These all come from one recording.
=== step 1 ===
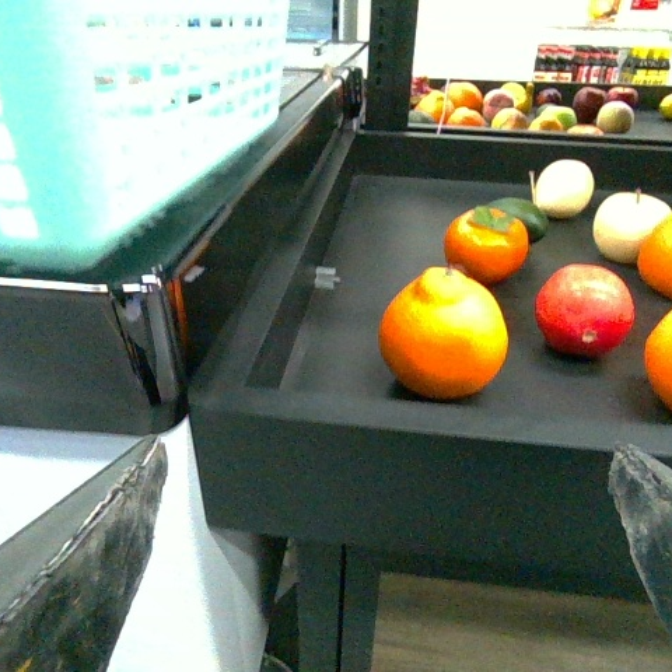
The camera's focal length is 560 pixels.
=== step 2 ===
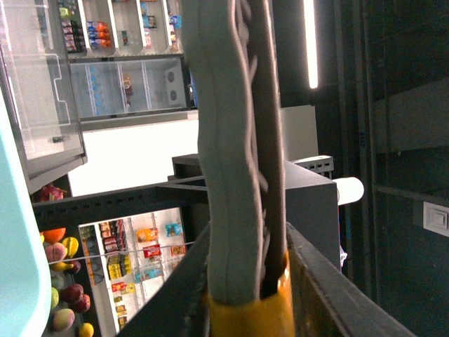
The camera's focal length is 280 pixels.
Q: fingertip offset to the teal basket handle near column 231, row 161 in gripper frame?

You'd move 7 mm left, 39 mm up and 20 mm back.

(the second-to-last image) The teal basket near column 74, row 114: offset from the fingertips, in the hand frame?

Should be 94 mm left, 43 mm up and 115 mm forward.

